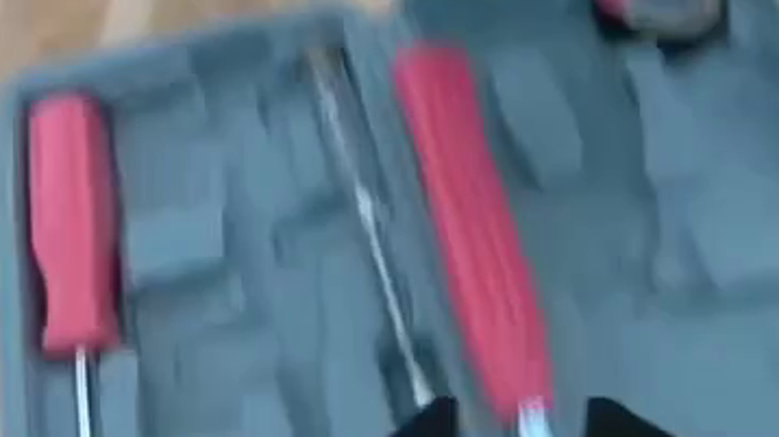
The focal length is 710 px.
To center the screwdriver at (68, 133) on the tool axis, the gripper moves 13.6cm left and 2.7cm up.
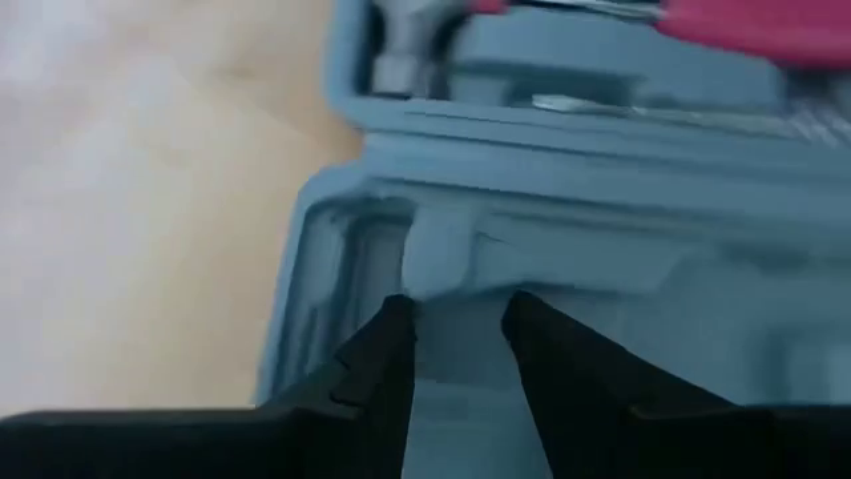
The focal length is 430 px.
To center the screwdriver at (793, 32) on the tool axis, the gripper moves 8.8cm right and 7.0cm up.
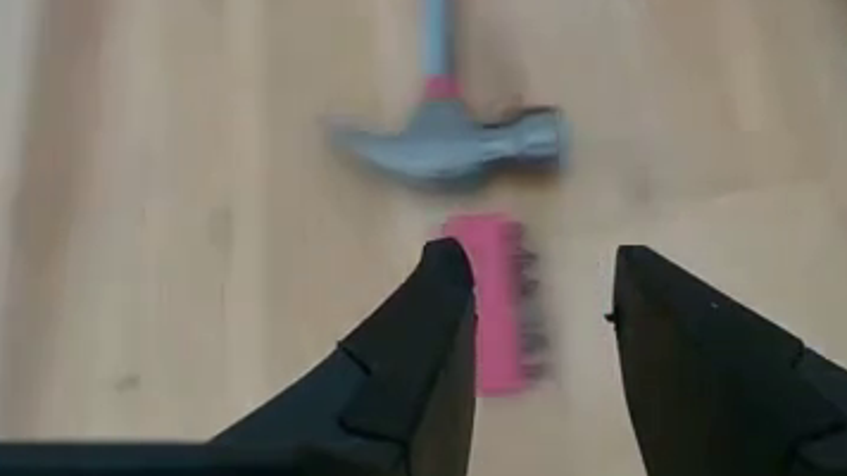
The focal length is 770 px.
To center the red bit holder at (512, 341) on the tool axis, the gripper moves 0.4cm left and 6.6cm down.
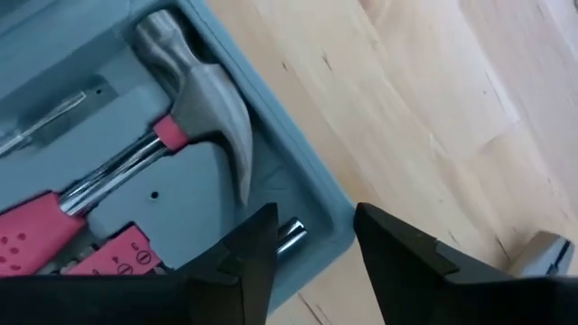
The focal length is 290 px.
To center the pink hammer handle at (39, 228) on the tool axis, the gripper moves 10.1cm left and 0.3cm down.
